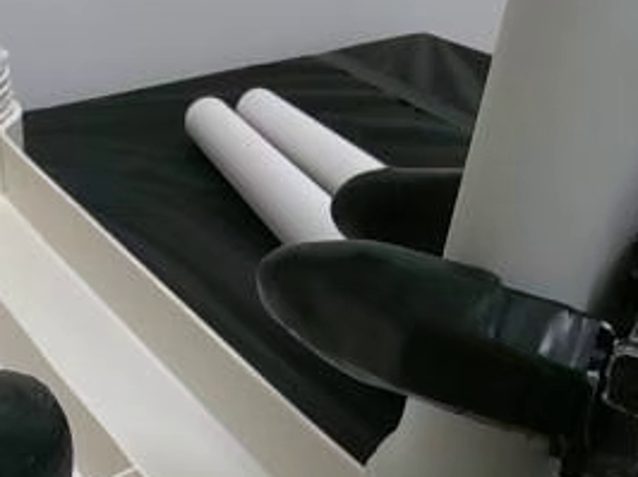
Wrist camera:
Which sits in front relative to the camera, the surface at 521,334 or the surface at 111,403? surface at 521,334
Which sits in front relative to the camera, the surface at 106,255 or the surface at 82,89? surface at 106,255
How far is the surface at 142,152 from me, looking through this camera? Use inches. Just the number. 20.1
